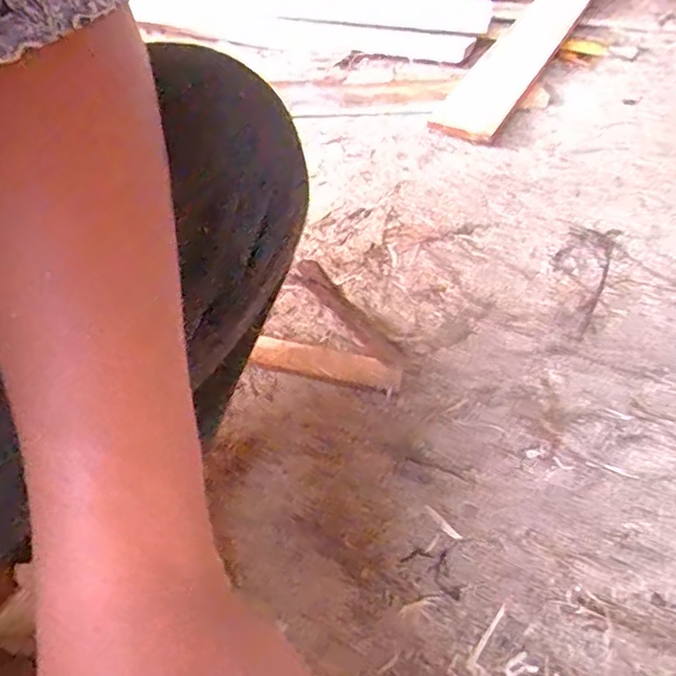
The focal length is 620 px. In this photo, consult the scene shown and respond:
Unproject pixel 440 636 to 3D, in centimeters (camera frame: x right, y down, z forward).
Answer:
(8.4, 24.7, 51.1)

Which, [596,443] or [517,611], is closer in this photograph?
[517,611]

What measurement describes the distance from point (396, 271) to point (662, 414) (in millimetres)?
375

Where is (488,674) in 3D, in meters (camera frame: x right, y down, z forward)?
(0.119, 0.266, 0.490)

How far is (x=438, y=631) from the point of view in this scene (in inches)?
20.26

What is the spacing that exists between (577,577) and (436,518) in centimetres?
13.1

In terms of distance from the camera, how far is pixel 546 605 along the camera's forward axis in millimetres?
522

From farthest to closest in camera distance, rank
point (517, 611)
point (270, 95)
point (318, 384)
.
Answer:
point (318, 384) > point (517, 611) > point (270, 95)

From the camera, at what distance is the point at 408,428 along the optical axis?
0.680m

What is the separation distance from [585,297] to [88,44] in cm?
78.6

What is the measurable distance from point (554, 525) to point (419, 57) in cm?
111.7

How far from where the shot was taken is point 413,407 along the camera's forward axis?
705 mm

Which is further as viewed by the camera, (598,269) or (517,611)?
(598,269)

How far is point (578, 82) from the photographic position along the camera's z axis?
133.7 centimetres

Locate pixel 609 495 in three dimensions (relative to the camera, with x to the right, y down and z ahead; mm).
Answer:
(273, 158, 622)

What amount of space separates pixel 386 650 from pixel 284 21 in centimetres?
154.3

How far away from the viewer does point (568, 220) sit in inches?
38.03

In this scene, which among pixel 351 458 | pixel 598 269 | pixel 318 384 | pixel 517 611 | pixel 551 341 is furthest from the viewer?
pixel 598 269

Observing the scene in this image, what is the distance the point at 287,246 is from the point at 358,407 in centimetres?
37.2

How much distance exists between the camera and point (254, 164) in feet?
1.085

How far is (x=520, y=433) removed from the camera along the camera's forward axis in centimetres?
67.8

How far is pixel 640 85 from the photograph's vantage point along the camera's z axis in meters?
1.307

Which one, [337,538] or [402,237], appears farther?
[402,237]
